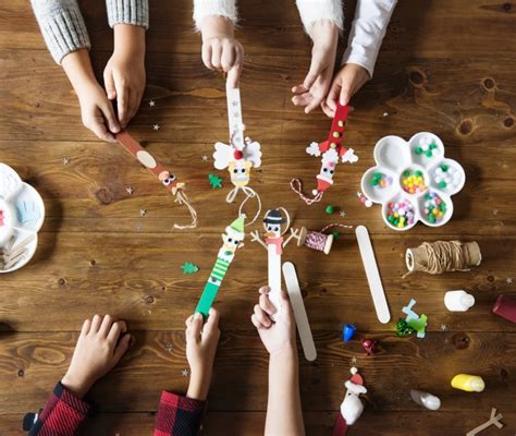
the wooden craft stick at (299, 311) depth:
1.130 m
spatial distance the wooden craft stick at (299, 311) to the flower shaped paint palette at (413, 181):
0.253 m
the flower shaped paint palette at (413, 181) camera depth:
1.143 m
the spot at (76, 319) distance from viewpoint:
1.109 m
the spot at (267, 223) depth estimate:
1.134 m
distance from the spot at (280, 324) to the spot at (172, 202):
0.236 m
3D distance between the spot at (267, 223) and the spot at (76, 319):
0.306 m
